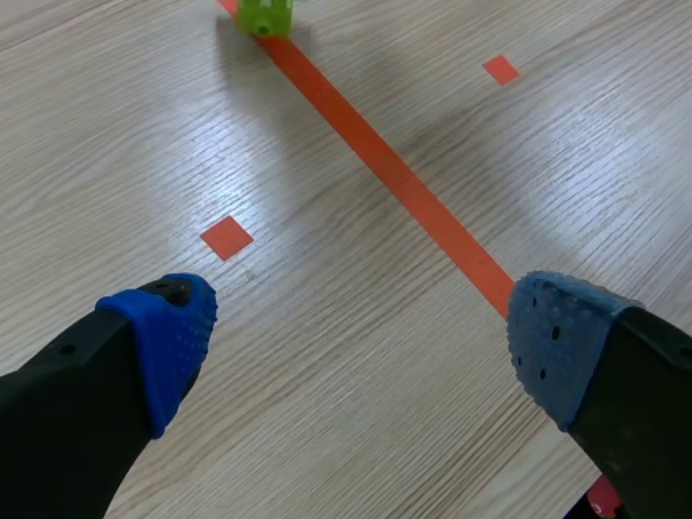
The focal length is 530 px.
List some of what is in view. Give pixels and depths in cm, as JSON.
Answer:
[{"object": "green brick", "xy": [266, 0], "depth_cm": 30.2}]

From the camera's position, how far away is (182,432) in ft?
0.757

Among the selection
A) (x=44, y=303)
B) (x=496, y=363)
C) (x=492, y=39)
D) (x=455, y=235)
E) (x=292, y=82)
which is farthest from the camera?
(x=492, y=39)

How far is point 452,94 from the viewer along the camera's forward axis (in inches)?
13.03

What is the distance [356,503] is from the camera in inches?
9.17

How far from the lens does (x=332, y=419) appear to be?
0.803 feet

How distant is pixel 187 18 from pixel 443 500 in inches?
12.07

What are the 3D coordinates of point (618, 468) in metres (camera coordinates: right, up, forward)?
(0.049, -0.038, 0.096)

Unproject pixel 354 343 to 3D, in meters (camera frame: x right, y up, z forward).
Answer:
(0.004, -0.042, 0.260)

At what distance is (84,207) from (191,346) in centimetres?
19.1

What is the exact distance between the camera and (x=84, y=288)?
0.248 meters

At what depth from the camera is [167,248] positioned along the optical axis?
262 millimetres

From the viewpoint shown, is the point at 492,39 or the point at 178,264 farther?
the point at 492,39

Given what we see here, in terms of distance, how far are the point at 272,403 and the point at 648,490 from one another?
7.03 inches

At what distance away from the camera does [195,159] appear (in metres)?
0.284

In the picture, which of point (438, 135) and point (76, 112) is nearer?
point (76, 112)

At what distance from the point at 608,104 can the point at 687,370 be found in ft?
1.039

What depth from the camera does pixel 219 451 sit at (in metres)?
0.231
